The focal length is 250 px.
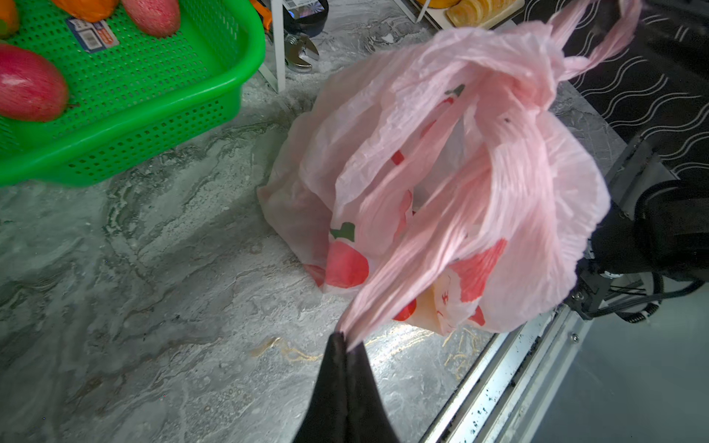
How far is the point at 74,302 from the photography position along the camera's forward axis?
0.722ft

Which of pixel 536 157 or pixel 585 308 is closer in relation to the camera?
pixel 536 157

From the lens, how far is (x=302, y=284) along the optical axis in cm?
26.8

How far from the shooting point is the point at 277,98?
328mm

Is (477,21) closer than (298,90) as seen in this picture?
No

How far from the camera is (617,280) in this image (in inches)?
13.28

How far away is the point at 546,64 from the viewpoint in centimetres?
9.1

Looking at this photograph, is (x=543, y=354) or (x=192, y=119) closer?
(x=192, y=119)

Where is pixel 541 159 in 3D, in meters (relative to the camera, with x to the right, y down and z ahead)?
(0.070, -0.016, 0.090)

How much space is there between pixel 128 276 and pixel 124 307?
1.01 inches

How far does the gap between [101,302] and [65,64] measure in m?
0.249

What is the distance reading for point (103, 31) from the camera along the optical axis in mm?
292

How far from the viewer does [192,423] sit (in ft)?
0.702

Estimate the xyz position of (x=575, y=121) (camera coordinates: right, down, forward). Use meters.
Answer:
(0.419, -0.147, 0.456)

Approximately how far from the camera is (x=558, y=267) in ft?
0.322

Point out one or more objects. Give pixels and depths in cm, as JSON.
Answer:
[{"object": "taut handle", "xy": [441, 237], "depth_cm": 8.6}]

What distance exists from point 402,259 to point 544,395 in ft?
1.137

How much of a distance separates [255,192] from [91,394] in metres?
0.208
